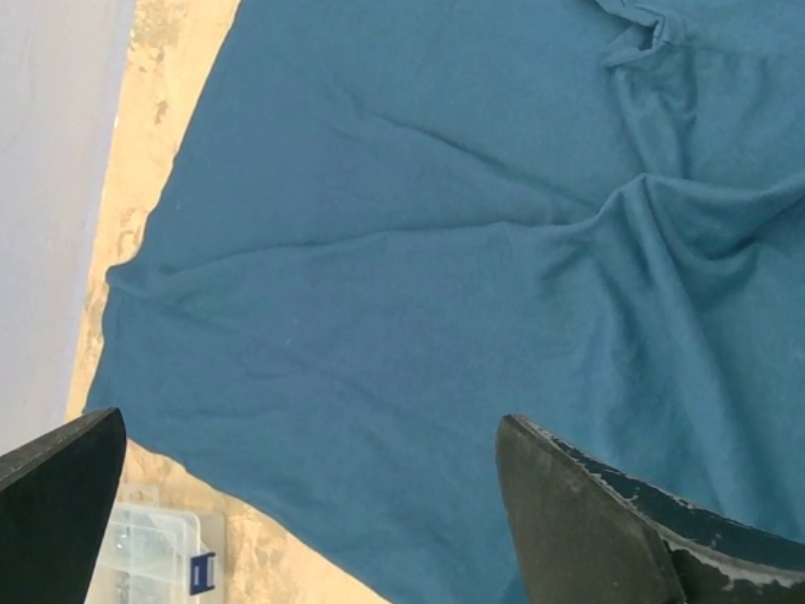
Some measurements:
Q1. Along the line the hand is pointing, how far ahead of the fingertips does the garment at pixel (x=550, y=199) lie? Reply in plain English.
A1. Moving straight along its axis, the tool tip reaches the level of the garment at pixel (x=550, y=199) after 21.3 centimeters.

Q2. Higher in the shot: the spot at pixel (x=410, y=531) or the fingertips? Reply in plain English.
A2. The fingertips are higher in the shot.

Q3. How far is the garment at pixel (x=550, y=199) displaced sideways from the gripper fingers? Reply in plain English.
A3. I need to move sideways to line up with the garment at pixel (x=550, y=199), and the move is 13.0 centimeters to the right.

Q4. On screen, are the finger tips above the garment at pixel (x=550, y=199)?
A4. No.

